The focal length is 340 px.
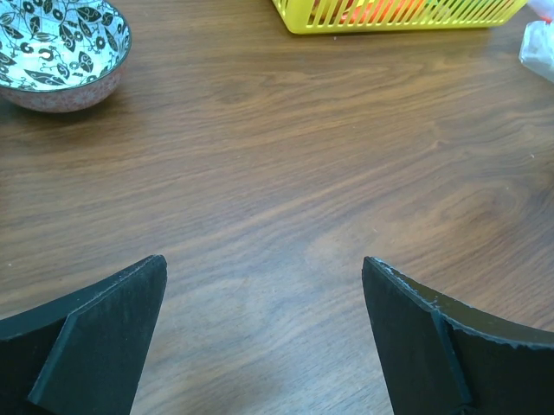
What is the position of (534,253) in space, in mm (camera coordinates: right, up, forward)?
(254, -44, 336)

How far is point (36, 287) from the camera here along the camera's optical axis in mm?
219

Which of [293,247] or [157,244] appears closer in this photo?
[157,244]

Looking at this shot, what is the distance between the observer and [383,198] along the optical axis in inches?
12.67

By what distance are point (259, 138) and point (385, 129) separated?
144 mm

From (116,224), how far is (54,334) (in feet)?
0.633

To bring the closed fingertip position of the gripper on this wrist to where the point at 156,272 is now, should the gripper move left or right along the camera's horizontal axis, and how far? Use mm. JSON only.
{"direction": "left", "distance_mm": 42}

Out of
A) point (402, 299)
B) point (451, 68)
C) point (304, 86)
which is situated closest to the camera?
point (402, 299)

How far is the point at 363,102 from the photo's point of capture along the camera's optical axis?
37.8 cm

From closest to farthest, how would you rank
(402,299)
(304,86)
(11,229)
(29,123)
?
(402,299)
(11,229)
(29,123)
(304,86)

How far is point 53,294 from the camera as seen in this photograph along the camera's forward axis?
0.219 metres

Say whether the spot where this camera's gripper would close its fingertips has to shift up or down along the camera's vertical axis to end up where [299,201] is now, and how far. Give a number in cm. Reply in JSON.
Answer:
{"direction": "up", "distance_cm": 3.2}

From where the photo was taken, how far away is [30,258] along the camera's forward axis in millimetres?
226

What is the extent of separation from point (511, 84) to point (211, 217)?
0.466m

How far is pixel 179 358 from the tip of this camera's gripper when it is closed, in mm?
118

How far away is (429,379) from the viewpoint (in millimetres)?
81

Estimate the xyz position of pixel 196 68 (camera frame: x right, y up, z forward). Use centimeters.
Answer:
(-8.8, 14.3, 34.0)

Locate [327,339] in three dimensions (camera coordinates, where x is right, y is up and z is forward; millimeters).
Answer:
(33, -95, 248)

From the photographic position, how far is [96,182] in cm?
26.1

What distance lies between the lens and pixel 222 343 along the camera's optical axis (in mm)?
230

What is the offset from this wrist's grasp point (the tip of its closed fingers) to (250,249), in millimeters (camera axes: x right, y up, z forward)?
(-17, -6, 118)

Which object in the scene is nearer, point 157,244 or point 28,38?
point 157,244

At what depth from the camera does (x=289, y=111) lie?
1.129 ft

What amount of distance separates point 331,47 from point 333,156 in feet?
0.548

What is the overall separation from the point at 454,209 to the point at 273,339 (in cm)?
22.4

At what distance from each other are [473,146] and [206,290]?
0.341 meters

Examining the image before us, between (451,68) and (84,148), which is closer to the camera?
(84,148)
